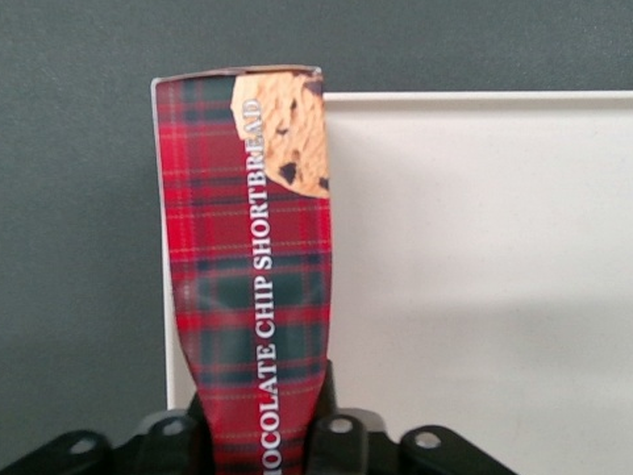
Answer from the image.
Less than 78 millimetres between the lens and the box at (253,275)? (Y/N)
N.
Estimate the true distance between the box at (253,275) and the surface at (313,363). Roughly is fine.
27 millimetres.
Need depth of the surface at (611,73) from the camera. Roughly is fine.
212 millimetres.
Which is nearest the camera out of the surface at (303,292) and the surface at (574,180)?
The surface at (303,292).
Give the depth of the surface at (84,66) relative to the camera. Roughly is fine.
199 millimetres.
